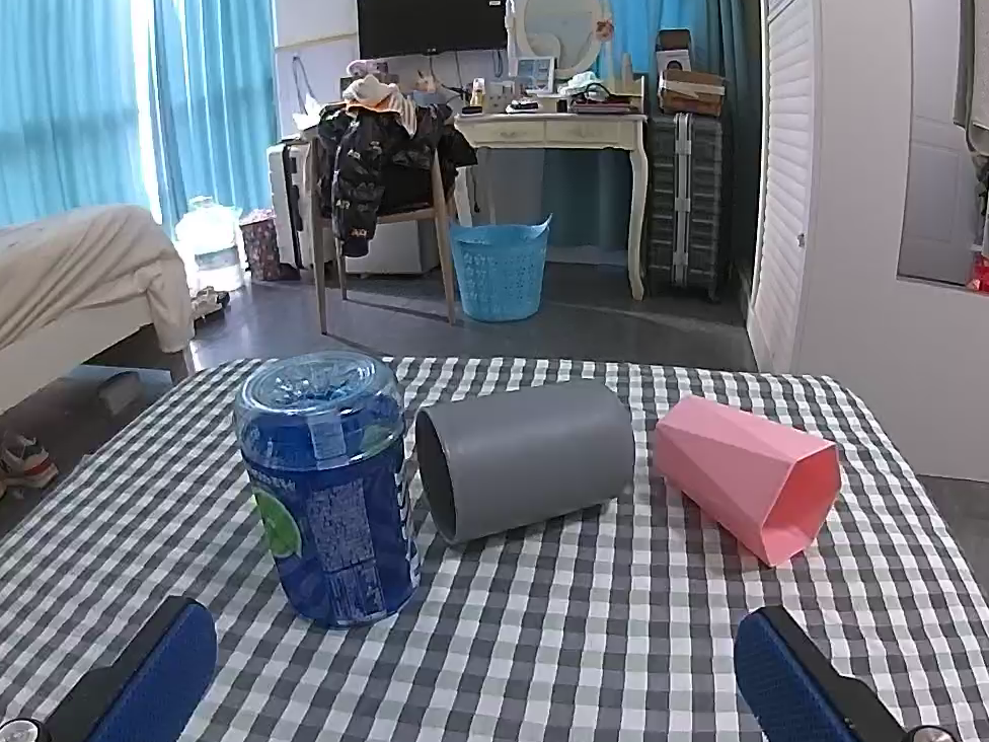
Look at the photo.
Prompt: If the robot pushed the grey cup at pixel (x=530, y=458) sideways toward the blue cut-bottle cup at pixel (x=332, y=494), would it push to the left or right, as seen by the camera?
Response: left

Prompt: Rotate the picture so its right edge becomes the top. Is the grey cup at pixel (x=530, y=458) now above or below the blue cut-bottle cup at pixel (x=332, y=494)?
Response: above

